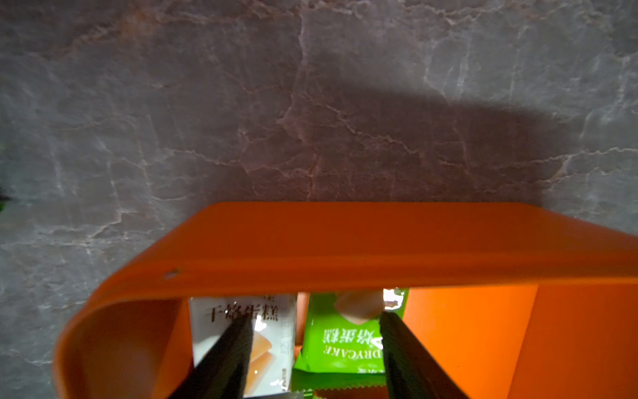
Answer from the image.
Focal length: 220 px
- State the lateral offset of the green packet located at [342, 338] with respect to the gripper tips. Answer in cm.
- Right by 1.2 centimetres.
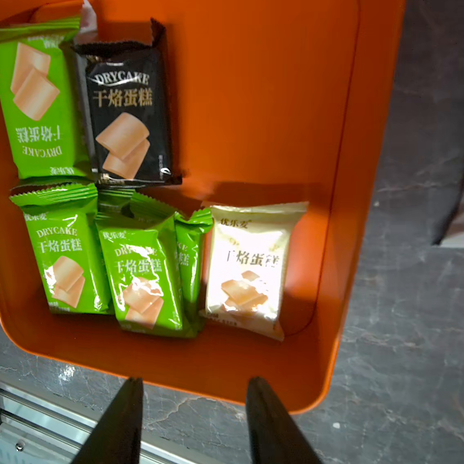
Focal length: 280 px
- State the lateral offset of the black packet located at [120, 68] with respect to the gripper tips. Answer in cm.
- Left by 3.7 centimetres.
